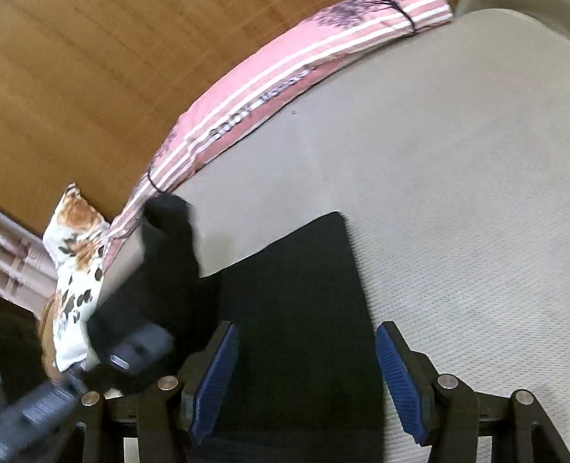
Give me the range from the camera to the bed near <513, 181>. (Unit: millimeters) 162mm.
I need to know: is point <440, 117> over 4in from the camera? Yep.
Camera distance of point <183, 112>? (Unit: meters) 0.64m.
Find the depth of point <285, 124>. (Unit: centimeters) 43cm.
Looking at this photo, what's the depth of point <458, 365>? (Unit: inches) 5in.
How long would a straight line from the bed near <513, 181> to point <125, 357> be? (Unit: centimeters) 30cm.
